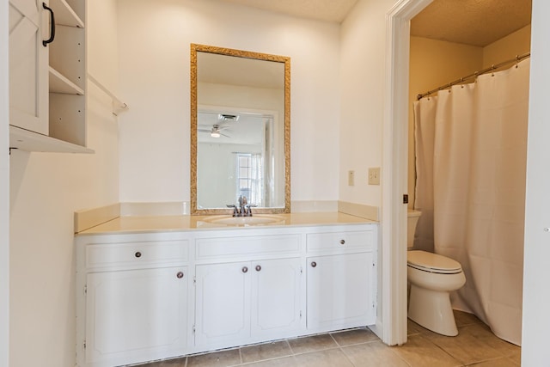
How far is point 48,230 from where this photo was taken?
3.43ft

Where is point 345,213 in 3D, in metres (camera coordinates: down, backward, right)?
(0.25, -2.10, 0.59)

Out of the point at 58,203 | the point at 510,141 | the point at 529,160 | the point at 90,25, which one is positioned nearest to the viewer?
the point at 529,160

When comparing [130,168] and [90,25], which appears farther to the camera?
[130,168]

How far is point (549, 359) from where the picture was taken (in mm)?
654

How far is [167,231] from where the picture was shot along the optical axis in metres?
1.39

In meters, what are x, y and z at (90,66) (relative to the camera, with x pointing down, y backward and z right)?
(-0.63, -1.36, -0.99)

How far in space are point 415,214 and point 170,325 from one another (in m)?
1.98

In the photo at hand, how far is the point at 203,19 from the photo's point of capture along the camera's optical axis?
1941 mm

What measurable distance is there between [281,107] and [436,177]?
4.89ft

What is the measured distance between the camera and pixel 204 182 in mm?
1956

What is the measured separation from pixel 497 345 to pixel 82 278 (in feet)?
8.36

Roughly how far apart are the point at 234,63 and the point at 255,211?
120 centimetres

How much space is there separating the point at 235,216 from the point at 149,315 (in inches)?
31.9

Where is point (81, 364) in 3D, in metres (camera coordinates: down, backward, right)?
(0.93, -1.29, -0.99)

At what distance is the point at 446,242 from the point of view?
2178 mm

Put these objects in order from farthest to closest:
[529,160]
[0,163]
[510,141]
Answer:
[510,141] > [529,160] > [0,163]

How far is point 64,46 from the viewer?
935mm

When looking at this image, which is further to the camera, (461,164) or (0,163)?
(461,164)

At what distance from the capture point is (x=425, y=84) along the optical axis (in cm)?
245

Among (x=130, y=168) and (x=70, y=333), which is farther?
(x=130, y=168)

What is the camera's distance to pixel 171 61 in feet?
6.23

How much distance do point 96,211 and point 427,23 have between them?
9.58 feet
